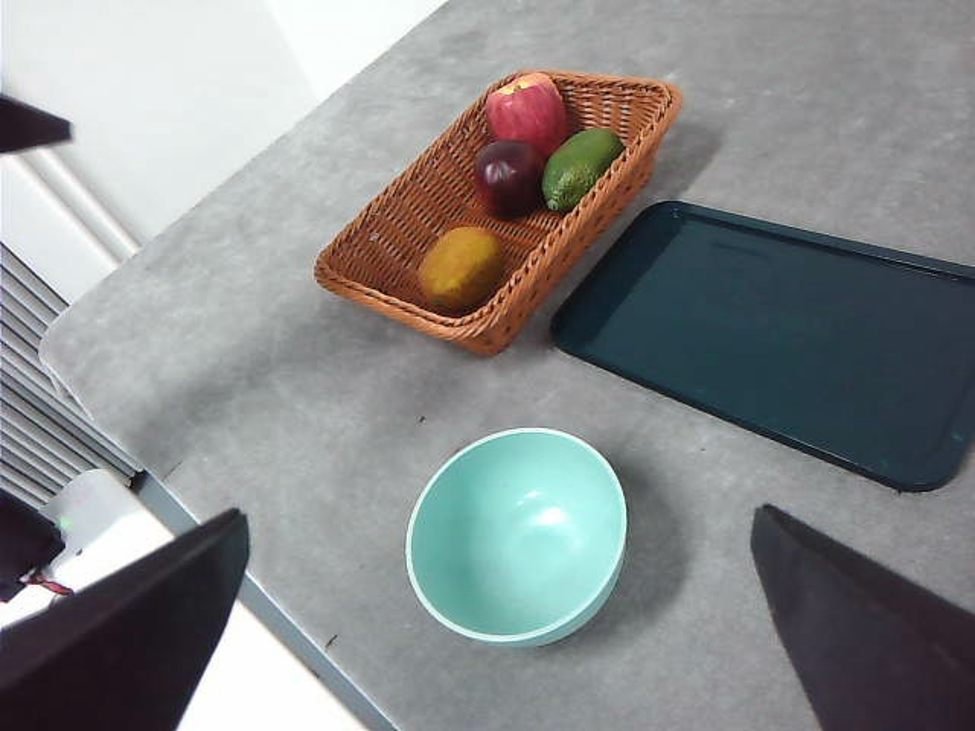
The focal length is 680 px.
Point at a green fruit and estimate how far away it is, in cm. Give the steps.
Position in the image: (582, 166)
Opposite edges: (543, 202), (609, 130)
Apparent size = √((609 - 543)² + (202 - 130)²) = 98 px
Real size ≈ 7.6 cm
Distance from the camera = focal length × real size / apparent size = 680 × 7.6 / 98 = 52.7 cm
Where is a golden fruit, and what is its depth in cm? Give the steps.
Position in the image: (462, 267)
Opposite edges: (428, 301), (494, 236)
Apparent size = √((494 - 428)² + (301 - 236)²) = 93 px
Real size ≈ 7.3 cm
Distance from the camera = focal length × real size / apparent size = 680 × 7.3 / 93 = 53.4 cm
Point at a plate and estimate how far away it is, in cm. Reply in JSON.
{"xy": [777, 334], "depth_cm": 44.7}
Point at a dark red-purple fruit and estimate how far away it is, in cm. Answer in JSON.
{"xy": [509, 175], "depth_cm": 55.4}
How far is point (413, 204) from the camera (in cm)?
59.8
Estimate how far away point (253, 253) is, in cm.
70.9
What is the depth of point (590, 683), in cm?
35.5
